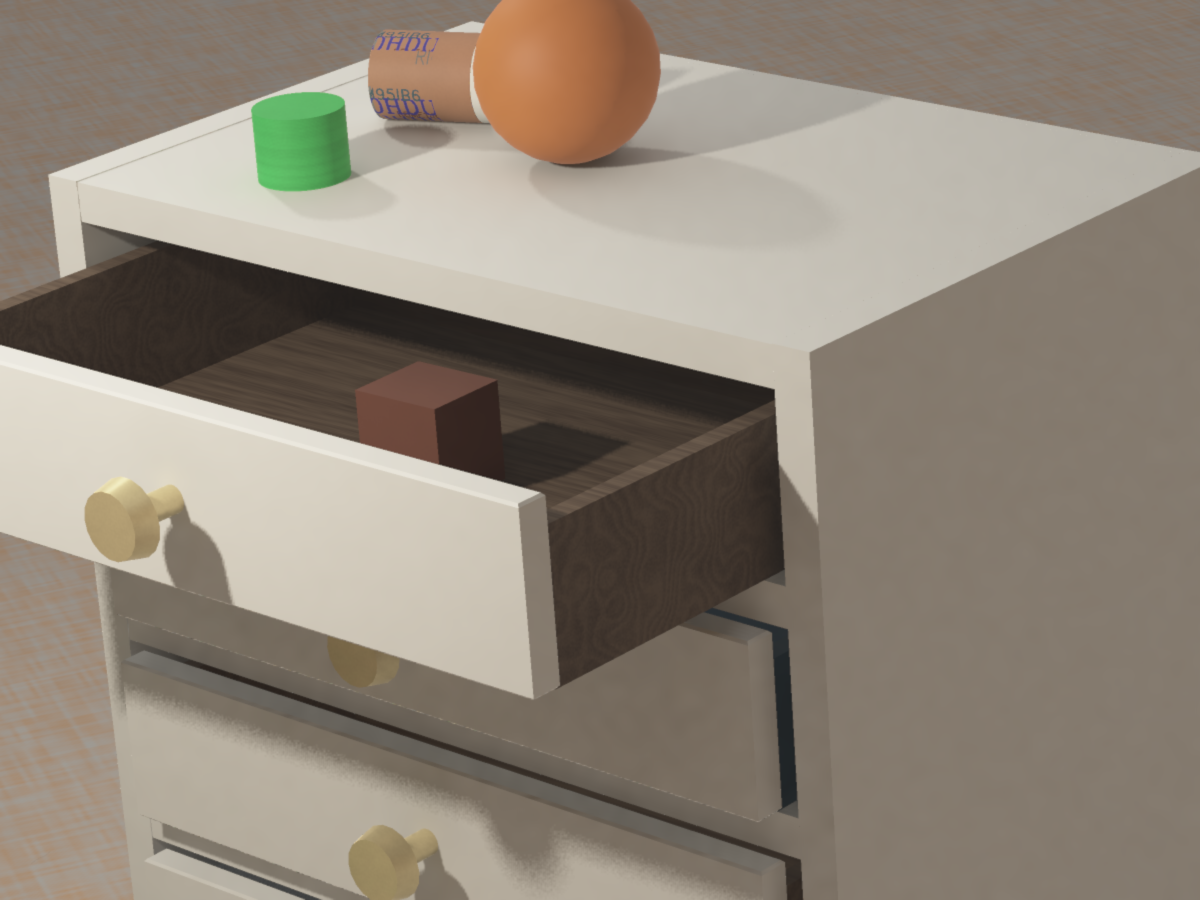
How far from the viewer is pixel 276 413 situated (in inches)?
62.30

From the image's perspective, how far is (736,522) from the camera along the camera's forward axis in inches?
55.19

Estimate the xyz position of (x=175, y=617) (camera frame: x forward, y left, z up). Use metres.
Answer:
(1.612, 0.155, -0.061)

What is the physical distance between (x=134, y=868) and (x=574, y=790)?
7.01 inches

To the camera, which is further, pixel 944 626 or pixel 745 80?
pixel 745 80

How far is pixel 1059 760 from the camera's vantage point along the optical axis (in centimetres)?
152.5

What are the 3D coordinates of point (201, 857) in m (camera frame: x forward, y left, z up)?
(1.708, 0.154, -0.158)

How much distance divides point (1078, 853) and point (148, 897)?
1.201 feet

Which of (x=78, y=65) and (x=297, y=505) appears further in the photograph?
(x=78, y=65)

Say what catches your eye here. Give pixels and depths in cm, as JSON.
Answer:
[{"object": "cylinder", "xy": [301, 141], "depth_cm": 155.5}]

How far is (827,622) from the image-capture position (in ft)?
4.62

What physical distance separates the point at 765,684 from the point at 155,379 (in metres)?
0.30

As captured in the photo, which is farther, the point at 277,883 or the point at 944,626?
the point at 277,883

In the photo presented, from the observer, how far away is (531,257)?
4.847 feet

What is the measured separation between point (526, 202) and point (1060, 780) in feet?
0.90

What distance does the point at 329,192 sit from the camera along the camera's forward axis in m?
1.56

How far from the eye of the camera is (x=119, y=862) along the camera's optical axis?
2.04 metres

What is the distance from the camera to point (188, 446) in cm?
141.4
